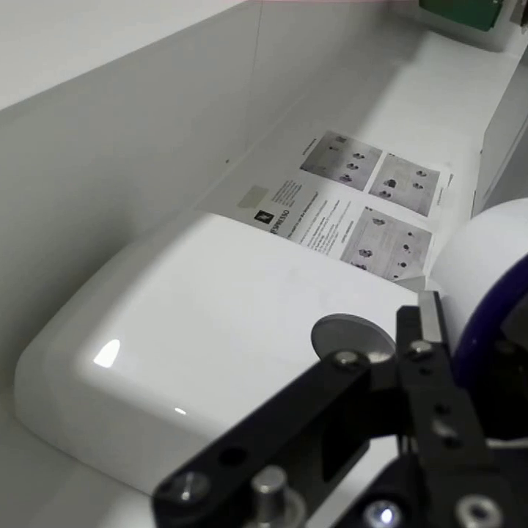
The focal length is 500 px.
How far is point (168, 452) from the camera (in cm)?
39.5
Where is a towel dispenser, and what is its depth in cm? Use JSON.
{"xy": [186, 351], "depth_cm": 40.6}
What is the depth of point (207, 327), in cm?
42.7
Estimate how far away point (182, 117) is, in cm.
58.4
